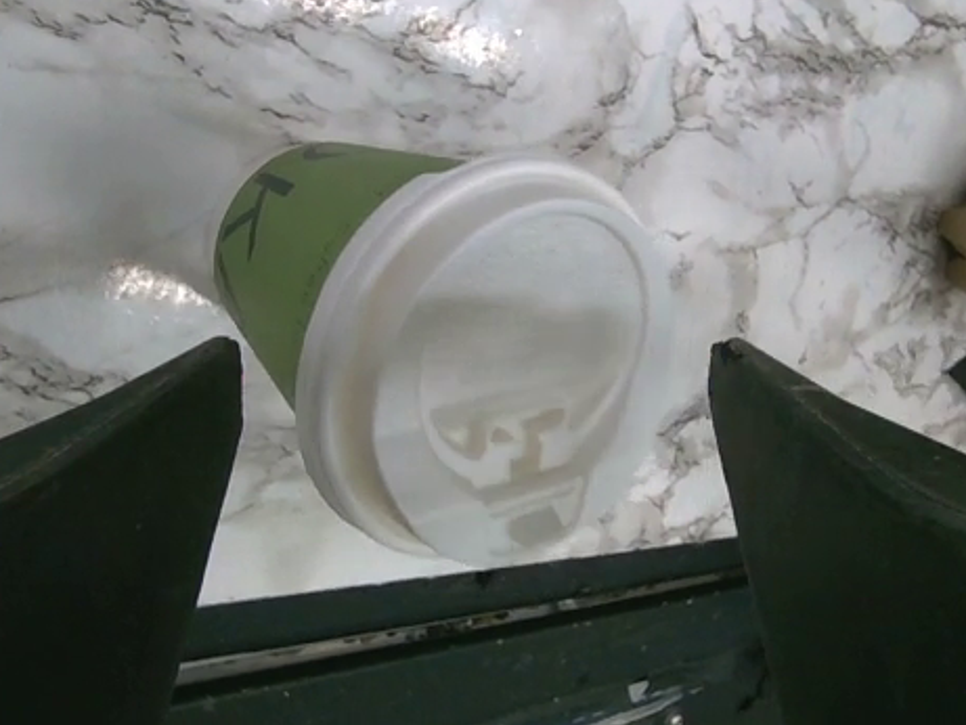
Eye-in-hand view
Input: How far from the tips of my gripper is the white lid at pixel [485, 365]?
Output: Measured from the fingertips, the white lid at pixel [485, 365] is 0.012 meters away.
